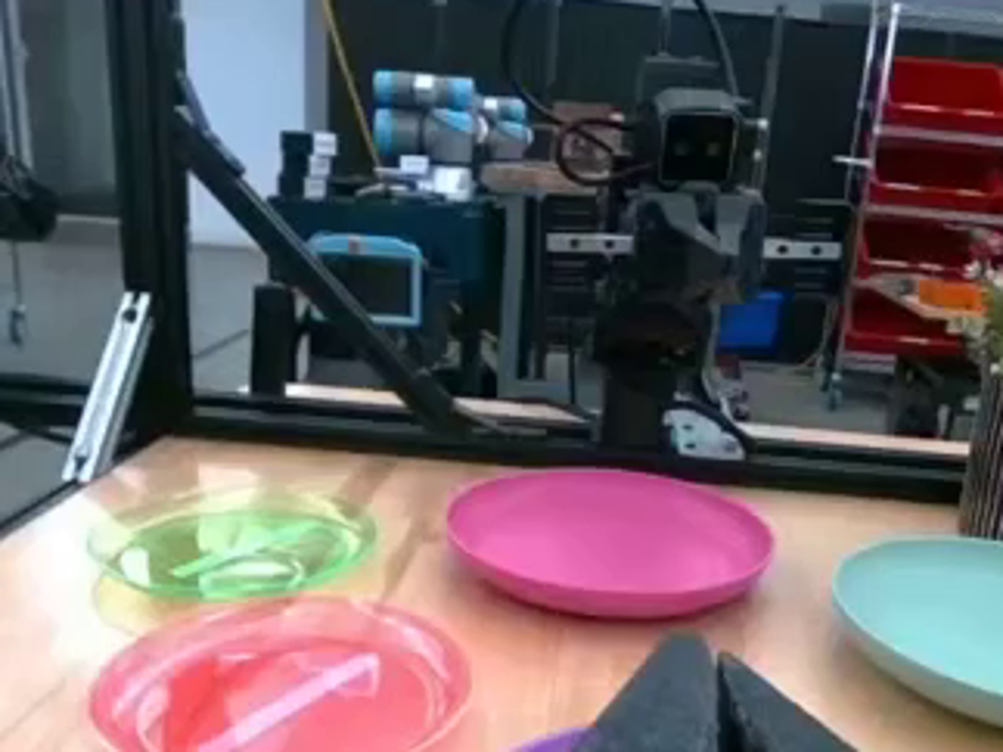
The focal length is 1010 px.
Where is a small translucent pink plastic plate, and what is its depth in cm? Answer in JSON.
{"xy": [281, 694], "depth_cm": 43.7}
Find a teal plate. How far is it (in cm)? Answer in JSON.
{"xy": [1001, 626], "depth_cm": 54.2}
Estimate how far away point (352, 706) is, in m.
0.431
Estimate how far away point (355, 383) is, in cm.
91.6
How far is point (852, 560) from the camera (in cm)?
54.9
